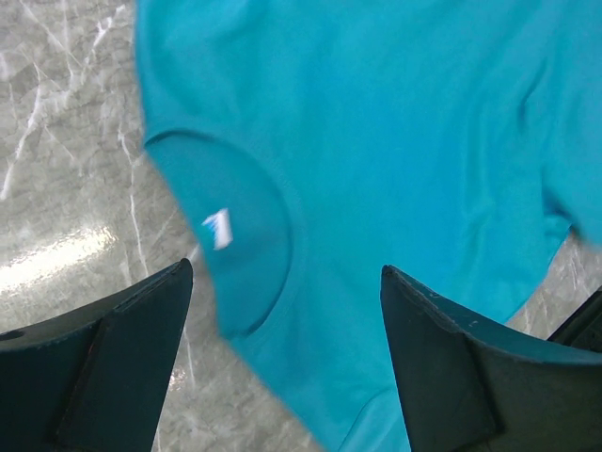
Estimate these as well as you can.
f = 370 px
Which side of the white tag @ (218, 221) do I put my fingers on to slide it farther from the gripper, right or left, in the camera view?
right
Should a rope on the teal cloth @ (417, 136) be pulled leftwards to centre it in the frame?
yes
